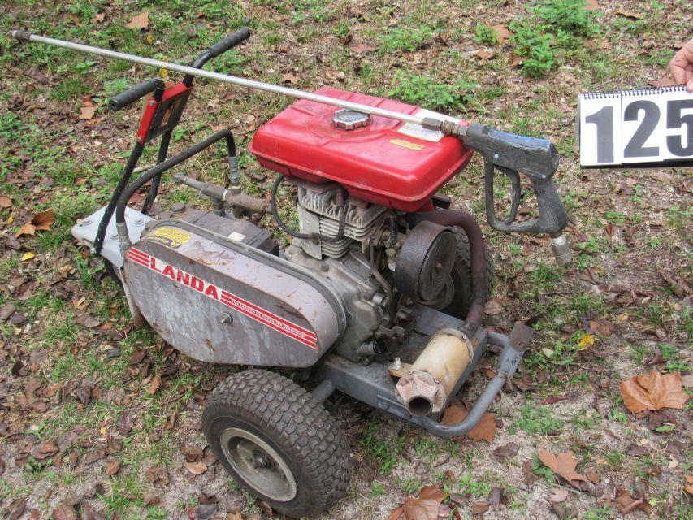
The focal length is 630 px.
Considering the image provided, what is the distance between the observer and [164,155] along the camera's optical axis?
3.41m

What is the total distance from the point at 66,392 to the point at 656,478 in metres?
3.02

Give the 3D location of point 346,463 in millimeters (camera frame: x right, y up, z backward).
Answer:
(0, -847, -2635)

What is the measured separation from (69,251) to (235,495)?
2256mm

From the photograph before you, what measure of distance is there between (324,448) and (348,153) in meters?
1.18

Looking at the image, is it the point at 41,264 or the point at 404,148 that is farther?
the point at 41,264

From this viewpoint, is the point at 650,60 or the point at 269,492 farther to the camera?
the point at 650,60

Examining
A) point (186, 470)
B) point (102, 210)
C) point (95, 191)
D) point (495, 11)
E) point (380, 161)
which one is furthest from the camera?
point (495, 11)

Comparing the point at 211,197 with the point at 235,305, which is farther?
the point at 211,197

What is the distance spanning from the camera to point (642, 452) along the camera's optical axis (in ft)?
9.64

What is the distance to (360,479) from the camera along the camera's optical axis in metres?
2.97

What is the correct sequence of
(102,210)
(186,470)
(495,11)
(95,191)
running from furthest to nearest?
(495,11) → (95,191) → (102,210) → (186,470)

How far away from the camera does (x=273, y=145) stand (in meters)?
2.65

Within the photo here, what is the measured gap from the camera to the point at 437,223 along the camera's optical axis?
2.68m

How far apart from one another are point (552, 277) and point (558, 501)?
1.45 m

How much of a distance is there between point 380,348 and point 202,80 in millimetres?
3706

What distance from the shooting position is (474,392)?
130 inches

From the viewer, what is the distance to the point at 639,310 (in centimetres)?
356

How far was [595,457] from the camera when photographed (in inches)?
116

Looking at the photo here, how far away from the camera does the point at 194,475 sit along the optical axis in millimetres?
3061

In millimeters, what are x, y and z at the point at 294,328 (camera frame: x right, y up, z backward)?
(-216, -286, -2635)

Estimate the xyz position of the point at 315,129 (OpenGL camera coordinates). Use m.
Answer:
(-0.13, 0.55, -2.66)

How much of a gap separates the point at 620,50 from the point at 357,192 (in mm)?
4105
